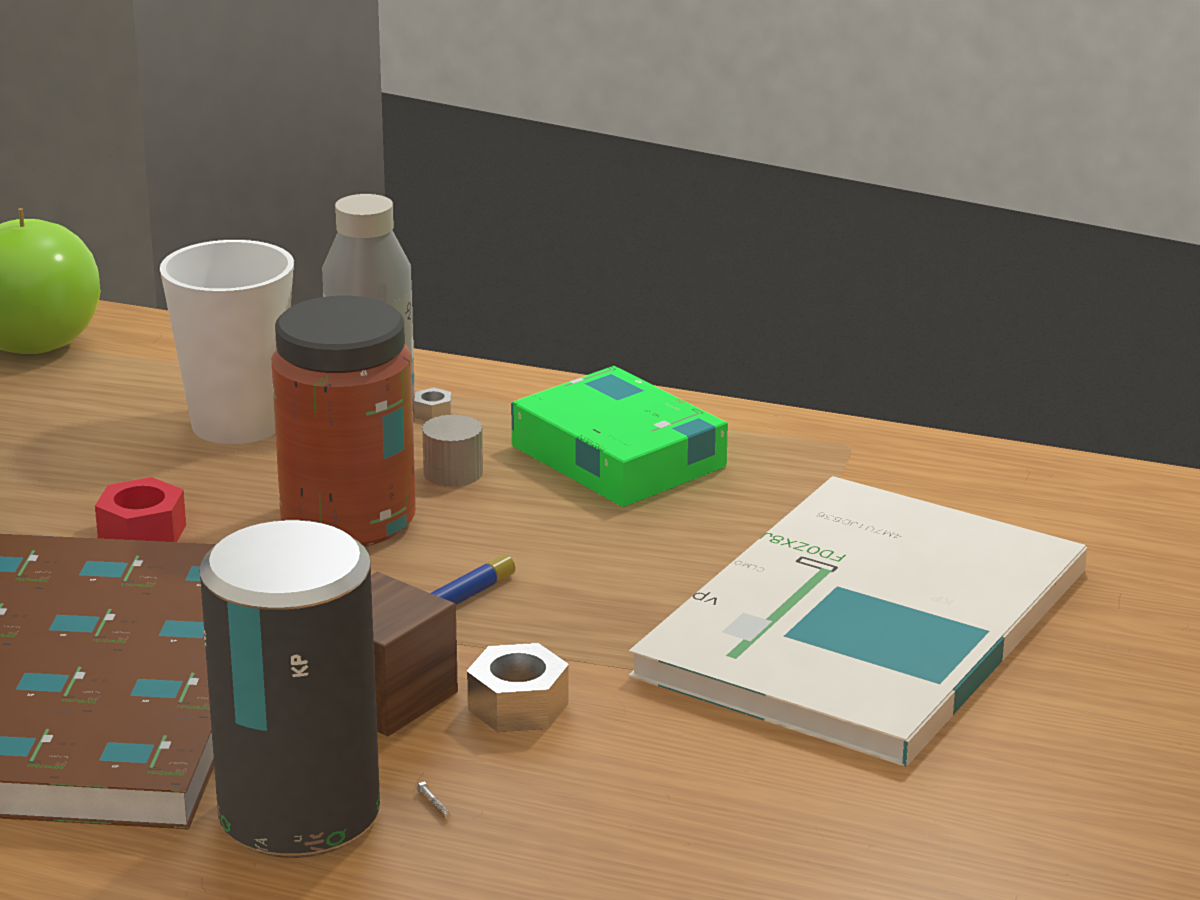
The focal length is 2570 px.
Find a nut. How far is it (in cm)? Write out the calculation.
Location: (141, 511)
Opposite edges: (95, 509), (184, 509)
Apparent size = 184 - 95 = 89 px
Actual size ≈ 4.3 cm
Depth = focal length * actual size / apparent size = 2570 * 4.3 / 89 = 124.2 cm
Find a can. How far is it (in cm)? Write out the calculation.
Location: (291, 687)
Opposite edges: (283, 521), (297, 857)
Apparent size = sqrt((297 - 283)^2 + (857 - 521)^2) = 336 px
Actual size ≈ 13.4 cm
Depth = focal length * actual size / apparent size = 2570 * 13.4 / 336 = 102.5 cm
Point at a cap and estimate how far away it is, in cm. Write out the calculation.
Location: (452, 450)
Opposite edges: (452, 415), (452, 486)
Apparent size = 486 - 415 = 71 px
Actual size ≈ 3.8 cm
Depth = focal length * actual size / apparent size = 2570 * 3.8 / 71 = 137.5 cm
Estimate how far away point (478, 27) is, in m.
4.387
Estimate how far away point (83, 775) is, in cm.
104.4
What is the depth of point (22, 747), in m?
1.062
